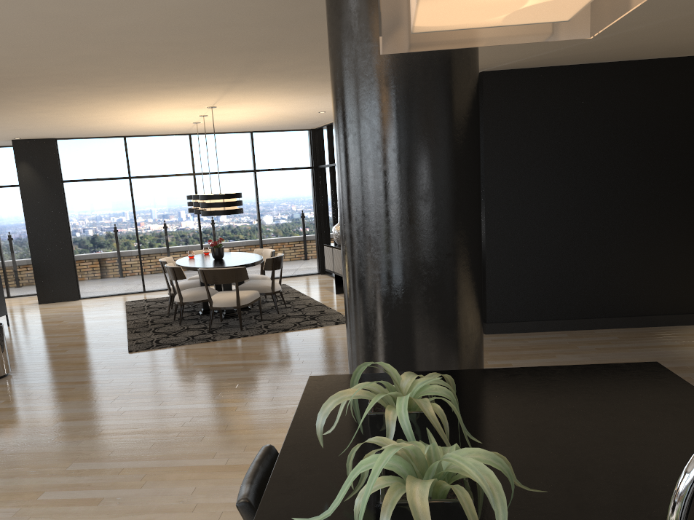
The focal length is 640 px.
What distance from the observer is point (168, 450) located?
431cm

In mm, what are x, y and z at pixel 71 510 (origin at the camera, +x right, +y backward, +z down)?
(-1562, -3527, 1416)

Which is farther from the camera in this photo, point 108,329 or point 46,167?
point 46,167

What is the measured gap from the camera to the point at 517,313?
6.98m

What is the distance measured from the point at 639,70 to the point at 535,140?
3.87ft

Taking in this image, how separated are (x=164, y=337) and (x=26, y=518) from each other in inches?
171

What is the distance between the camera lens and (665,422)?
162 centimetres

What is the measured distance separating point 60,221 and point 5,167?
1853 mm

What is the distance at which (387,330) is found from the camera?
3.14 metres

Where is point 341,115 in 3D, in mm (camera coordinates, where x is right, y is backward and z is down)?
(-24, -3097, -674)

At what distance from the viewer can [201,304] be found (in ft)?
32.6

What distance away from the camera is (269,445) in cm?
189

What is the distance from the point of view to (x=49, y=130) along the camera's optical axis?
9.71 metres

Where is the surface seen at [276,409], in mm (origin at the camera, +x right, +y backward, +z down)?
(-559, -4996, 1182)

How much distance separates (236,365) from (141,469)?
235 centimetres

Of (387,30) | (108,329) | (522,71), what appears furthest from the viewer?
(108,329)

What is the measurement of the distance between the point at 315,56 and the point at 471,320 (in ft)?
9.76

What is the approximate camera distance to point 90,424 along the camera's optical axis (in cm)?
490

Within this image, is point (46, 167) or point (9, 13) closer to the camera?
point (9, 13)

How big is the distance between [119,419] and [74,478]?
104cm

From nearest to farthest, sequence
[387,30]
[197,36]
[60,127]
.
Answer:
[387,30] < [197,36] < [60,127]

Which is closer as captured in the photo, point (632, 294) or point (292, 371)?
point (292, 371)

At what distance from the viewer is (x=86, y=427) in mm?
4858
